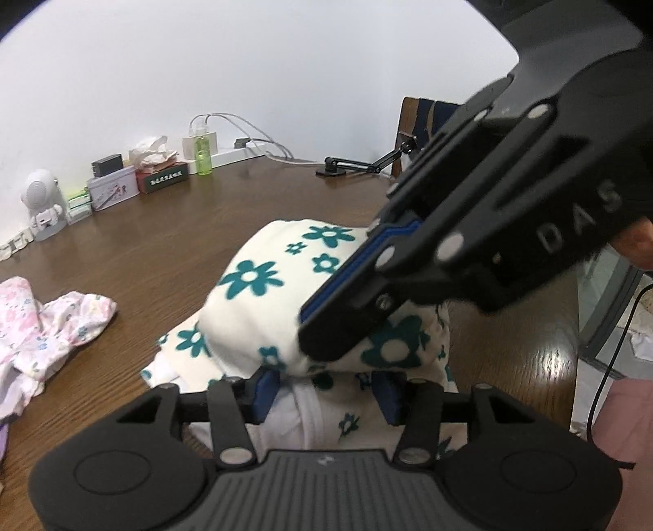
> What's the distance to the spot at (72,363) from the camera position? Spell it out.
seventeen centimetres
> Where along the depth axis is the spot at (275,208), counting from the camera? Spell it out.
forty-one centimetres
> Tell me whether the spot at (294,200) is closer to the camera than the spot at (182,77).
yes
